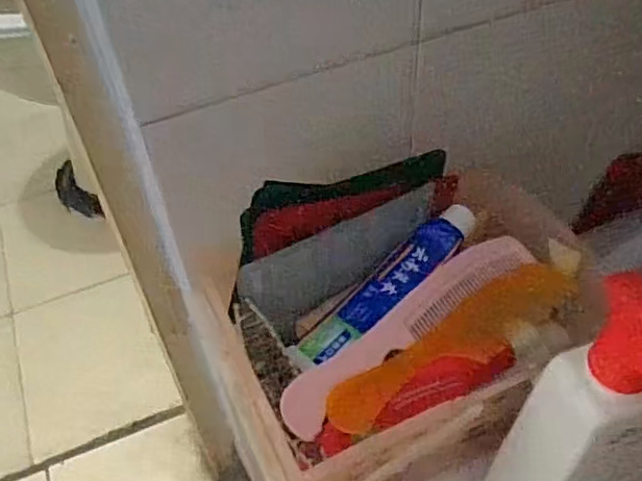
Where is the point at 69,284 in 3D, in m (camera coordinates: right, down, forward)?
(-0.442, 0.078, 1.097)

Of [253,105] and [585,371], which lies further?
[253,105]

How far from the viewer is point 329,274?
1.420ft

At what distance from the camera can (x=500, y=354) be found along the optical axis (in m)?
0.406

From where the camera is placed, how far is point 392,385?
0.393 metres

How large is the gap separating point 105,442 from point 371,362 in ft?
1.992

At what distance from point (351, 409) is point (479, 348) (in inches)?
3.74

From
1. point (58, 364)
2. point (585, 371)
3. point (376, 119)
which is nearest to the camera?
point (585, 371)

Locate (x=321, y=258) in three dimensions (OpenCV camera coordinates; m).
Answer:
(0.000, 0.013, 0.429)

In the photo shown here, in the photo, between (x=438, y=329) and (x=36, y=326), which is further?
(x=36, y=326)

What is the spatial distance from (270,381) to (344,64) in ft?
0.875

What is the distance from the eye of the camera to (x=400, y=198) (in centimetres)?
44.8

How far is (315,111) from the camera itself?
0.506 metres

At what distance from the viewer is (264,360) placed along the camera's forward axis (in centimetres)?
40.1

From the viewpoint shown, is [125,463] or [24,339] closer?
[125,463]

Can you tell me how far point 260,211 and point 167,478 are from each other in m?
0.582

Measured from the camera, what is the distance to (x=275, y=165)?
1.588 ft

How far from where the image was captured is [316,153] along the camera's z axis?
0.511 metres

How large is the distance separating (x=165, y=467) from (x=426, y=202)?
0.595 m

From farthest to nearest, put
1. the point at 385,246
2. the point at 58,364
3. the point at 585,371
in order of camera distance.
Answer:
1. the point at 58,364
2. the point at 385,246
3. the point at 585,371

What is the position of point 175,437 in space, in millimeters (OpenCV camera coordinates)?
(-203, 275, 871)

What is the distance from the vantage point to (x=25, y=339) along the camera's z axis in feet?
3.403

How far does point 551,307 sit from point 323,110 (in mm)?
235
